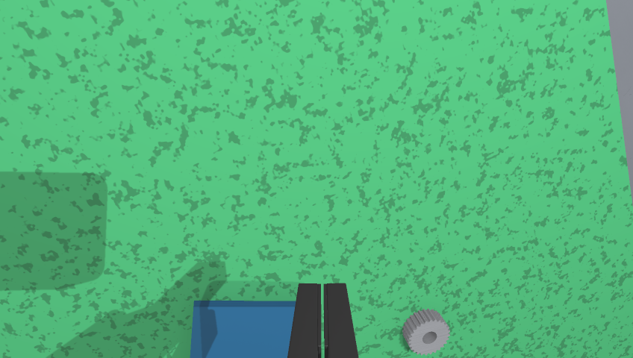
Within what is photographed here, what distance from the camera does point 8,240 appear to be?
23.4cm

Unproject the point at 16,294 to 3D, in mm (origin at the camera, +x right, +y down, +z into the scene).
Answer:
(-166, 64, 246)

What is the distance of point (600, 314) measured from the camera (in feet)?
1.148

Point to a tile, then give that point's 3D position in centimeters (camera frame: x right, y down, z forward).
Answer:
(241, 329), at (-4.7, 9.4, 27.8)

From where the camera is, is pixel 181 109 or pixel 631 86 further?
pixel 631 86

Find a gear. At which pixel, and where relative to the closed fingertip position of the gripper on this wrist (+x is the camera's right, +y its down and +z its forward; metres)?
(425, 332), offset (0.073, 0.067, 0.166)

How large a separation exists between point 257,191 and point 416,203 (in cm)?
9.9

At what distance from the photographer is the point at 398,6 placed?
0.754 feet

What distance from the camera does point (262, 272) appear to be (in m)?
0.273

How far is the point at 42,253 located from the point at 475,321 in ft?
0.935

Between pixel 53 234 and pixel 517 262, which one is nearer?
pixel 53 234

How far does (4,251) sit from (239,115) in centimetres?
14.4

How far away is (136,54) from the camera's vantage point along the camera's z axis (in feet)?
0.701

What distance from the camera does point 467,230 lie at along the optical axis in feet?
0.961

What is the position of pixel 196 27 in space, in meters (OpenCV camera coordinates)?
(-0.058, -0.073, 0.214)

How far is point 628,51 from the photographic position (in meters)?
0.268

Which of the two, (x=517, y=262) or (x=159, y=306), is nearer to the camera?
(x=159, y=306)

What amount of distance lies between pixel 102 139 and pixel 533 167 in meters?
0.254

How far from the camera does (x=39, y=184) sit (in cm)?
22.7
